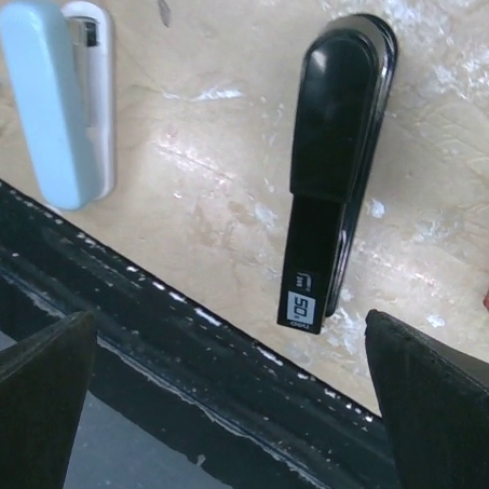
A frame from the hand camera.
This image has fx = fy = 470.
State the lateral offset of the stapler at pixel (352, 54) with respect to the gripper tips.
0.043 meters to the right
What forward advance puts the fingertips level with the stapler at pixel (352, 54)?
0.079 meters
